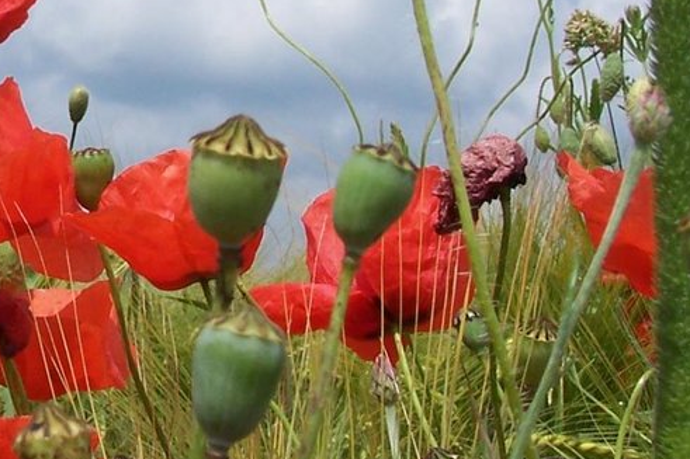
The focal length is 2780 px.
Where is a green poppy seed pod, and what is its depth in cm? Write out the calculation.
Pixel: (235, 374)
Endpoints: (217, 454), (252, 302)
Apparent size = sqrt((252 - 217)^2 + (454 - 302)^2) = 156 px
Physical size ≈ 2.0 cm
Distance from the camera = focal length * physical size / apparent size = 2780 * 2.0 / 156 = 35.6 cm
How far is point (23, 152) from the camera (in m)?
0.567
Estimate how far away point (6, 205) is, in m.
0.579
